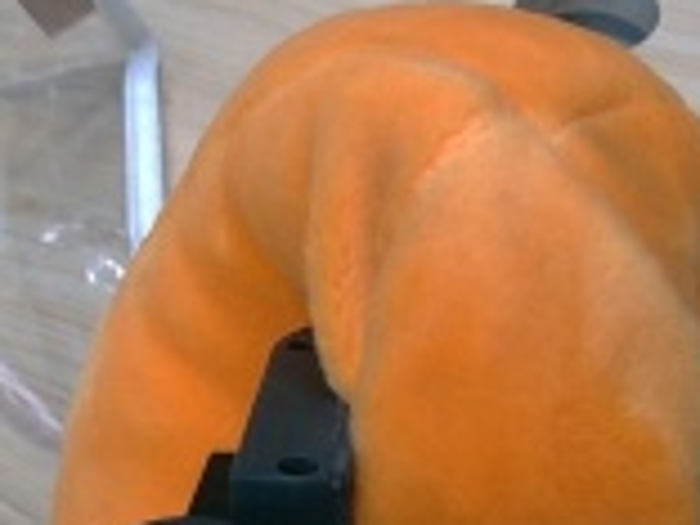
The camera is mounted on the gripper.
The depth of the surface at [527, 522] is 7.2 centimetres.
The picture puts the surface at [531, 397] at a depth of 7.4 centimetres.
From where the picture was taken, the surface at [361, 392] is about 8.1 centimetres away.
Checking the surface at [6, 495] against the surface at [495, 208], the farther from the camera turns out to be the surface at [6, 495].
